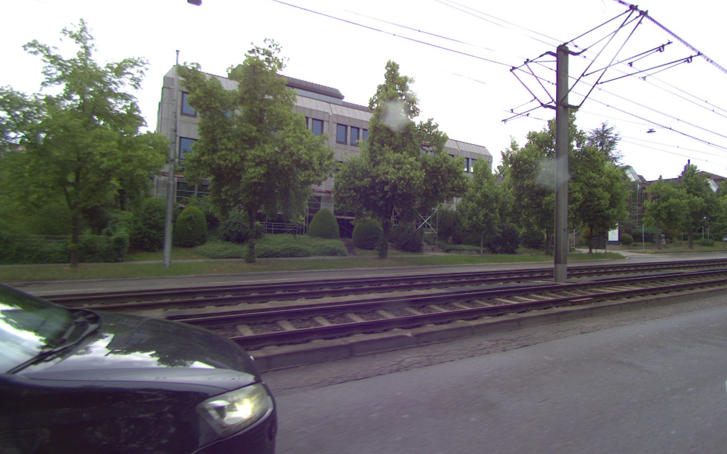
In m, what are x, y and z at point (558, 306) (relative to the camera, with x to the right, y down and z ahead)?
(3.42, 1.34, 6.85)

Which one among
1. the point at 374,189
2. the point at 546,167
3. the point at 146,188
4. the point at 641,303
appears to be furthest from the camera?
the point at 546,167

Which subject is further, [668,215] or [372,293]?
[668,215]

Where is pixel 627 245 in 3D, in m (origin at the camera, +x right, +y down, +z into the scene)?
(32.40, 2.15, 47.85)

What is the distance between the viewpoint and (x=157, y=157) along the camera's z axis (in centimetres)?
1589

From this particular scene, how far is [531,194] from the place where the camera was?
3090 cm

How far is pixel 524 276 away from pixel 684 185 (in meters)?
49.0

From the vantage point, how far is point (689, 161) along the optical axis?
4903 centimetres

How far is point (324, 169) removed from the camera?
17080mm

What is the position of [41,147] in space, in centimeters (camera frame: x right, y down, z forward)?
(-1277, -304, 1557)

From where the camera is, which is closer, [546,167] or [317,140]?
[317,140]

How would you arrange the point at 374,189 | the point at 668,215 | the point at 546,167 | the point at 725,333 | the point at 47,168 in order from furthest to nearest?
the point at 668,215 → the point at 546,167 → the point at 374,189 → the point at 47,168 → the point at 725,333

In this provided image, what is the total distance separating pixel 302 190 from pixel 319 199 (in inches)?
460

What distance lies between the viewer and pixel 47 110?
44.8 feet

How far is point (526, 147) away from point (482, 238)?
811 centimetres

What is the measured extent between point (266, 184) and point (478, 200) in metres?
15.0

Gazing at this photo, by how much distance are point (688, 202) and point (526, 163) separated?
26.8 metres

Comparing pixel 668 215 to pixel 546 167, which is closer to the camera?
pixel 546 167

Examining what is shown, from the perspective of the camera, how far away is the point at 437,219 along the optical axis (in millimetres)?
35772

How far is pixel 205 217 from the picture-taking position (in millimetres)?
27180

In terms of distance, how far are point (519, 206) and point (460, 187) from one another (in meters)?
11.6

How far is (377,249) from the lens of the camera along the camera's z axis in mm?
24128

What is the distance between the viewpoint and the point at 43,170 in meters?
14.7
